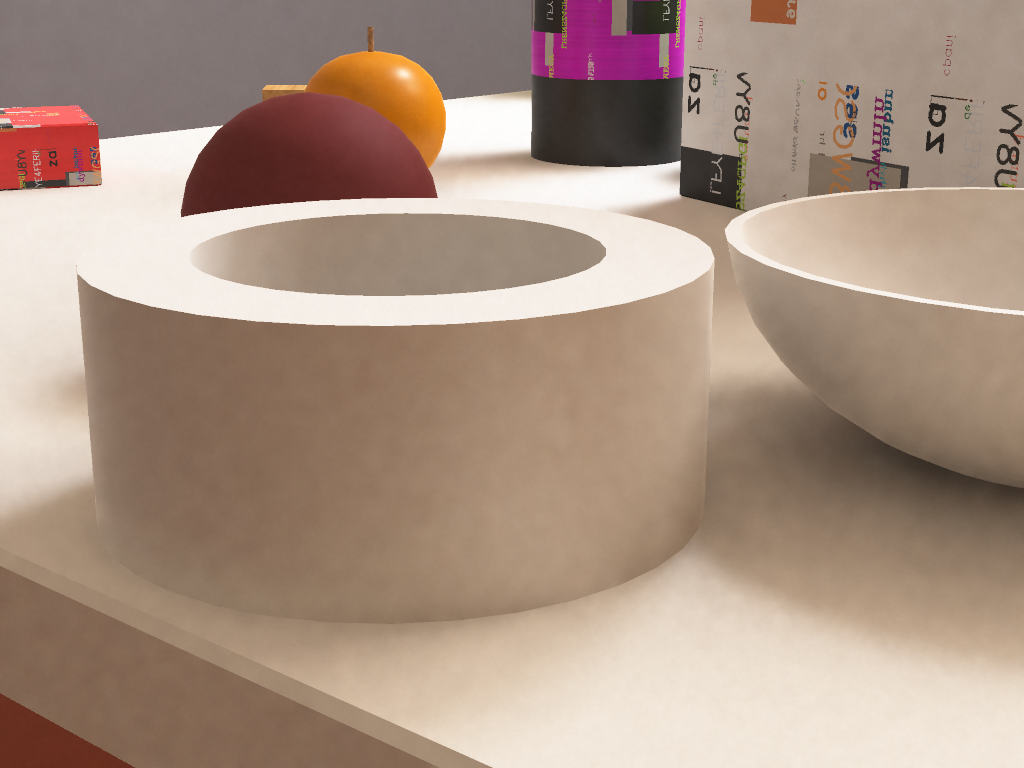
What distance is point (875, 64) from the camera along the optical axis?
20.53 inches

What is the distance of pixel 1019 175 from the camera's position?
474 millimetres

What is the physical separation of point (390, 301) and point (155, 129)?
3.792m

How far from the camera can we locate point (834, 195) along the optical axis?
0.364m

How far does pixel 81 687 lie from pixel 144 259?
0.075 metres

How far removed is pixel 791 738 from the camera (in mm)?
203

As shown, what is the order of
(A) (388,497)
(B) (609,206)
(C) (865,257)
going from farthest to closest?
(B) (609,206) > (C) (865,257) > (A) (388,497)

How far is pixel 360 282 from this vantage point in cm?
31.7

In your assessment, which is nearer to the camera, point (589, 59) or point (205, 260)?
point (205, 260)

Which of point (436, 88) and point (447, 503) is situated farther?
point (436, 88)

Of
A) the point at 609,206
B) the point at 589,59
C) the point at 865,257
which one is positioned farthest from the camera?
the point at 589,59

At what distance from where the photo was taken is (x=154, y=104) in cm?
385.2

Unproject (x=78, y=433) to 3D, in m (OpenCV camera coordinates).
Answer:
(-0.094, 0.011, 0.328)

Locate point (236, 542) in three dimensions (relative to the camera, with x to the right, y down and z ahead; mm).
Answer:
(-43, 25, 238)

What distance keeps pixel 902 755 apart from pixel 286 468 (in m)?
0.098

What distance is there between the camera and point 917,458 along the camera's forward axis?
1.026 feet

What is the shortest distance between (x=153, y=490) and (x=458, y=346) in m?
0.059

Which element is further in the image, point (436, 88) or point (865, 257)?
point (436, 88)

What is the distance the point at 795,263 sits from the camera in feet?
1.154

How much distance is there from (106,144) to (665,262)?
57.8 cm

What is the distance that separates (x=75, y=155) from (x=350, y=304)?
0.449 metres

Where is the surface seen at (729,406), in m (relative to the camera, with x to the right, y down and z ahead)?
(0.050, 0.005, 0.347)

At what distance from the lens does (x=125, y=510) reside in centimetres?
25.4
